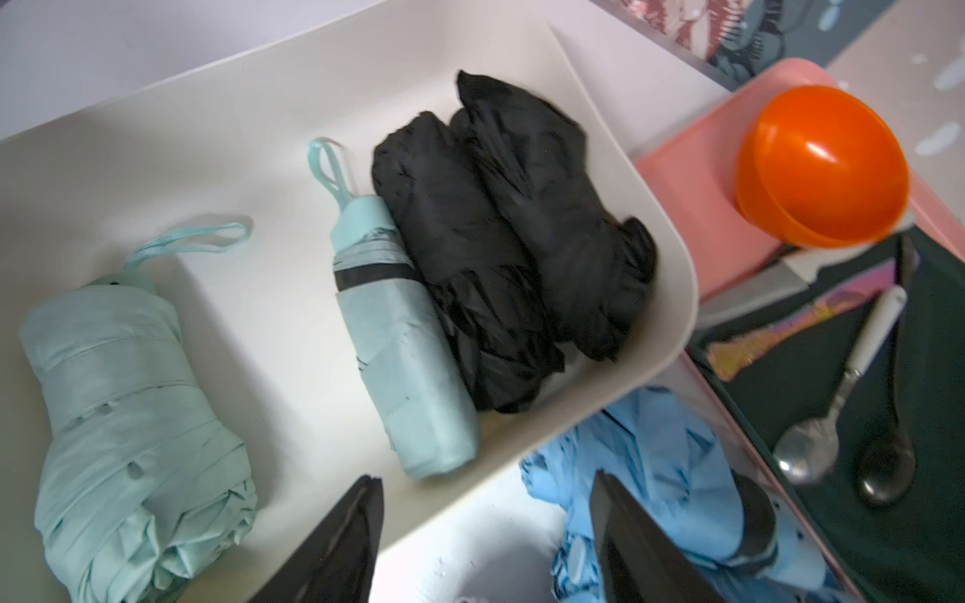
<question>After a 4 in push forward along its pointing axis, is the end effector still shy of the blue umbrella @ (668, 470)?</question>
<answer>no</answer>
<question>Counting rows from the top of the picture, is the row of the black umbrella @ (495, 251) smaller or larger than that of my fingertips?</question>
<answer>smaller</answer>
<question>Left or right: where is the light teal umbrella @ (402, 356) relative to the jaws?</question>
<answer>left</answer>
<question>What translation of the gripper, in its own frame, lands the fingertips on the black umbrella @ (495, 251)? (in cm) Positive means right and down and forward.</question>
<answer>(+0.5, -2.4, +12.1)</answer>
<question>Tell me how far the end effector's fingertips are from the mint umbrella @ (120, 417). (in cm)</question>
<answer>19.1</answer>
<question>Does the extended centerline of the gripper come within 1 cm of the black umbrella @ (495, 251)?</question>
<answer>no</answer>
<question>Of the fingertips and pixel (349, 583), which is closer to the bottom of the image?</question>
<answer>pixel (349, 583)</answer>
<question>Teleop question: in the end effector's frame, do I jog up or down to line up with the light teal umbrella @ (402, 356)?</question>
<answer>down</answer>
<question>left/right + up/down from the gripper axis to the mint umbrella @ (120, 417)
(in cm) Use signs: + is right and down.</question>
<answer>(-17.8, +3.4)</answer>
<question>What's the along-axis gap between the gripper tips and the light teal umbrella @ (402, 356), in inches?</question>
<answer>3.5</answer>
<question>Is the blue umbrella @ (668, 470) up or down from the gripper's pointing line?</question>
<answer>down</answer>
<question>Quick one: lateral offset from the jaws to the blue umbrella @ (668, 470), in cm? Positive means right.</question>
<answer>+9.8</answer>
